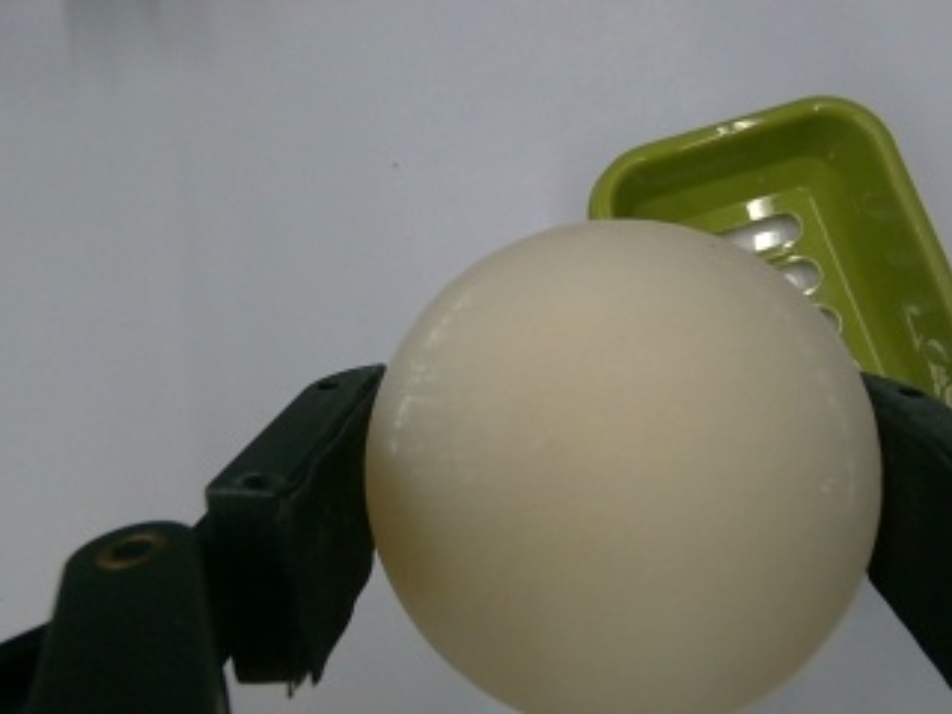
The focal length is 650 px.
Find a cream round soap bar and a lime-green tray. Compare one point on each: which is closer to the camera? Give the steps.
Cream round soap bar: pixel (626, 480), depth ≈ 7.5 cm
Lime-green tray: pixel (786, 179), depth ≈ 21.2 cm
Compare the depths: 7.5 < 21.2
Closer: cream round soap bar
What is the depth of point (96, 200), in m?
0.253
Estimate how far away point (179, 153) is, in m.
0.254
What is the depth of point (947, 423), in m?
0.078
